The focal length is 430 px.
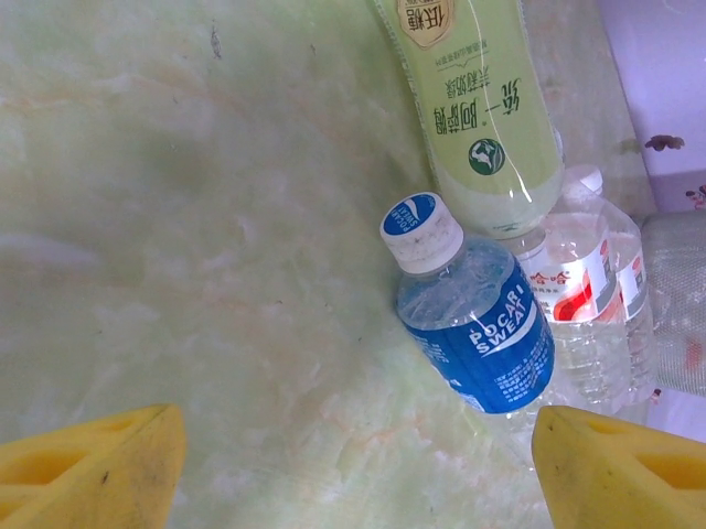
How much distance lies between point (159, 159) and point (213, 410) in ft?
0.288

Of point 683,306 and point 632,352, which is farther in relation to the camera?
point 683,306

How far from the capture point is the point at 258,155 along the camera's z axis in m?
0.162

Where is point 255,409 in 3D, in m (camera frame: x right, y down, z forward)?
(-0.038, 0.056, 0.166)

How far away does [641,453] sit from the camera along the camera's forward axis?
6.9 centimetres

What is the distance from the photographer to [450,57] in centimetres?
17.9

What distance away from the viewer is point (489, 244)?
0.648ft

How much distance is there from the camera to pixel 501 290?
18.6cm

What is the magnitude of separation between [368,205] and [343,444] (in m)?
0.112

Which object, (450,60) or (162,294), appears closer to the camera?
(162,294)

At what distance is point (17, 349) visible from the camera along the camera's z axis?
0.113 meters

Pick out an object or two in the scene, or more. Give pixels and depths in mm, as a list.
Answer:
- blue-labelled bottle [473, 325]: 184 mm

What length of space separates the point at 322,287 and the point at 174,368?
69mm

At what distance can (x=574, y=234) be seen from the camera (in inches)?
10.09

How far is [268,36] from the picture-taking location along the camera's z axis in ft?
0.535

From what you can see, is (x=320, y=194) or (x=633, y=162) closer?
(x=320, y=194)

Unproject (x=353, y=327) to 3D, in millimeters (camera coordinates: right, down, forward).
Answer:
(0, 30, 202)

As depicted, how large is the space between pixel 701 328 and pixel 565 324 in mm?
256
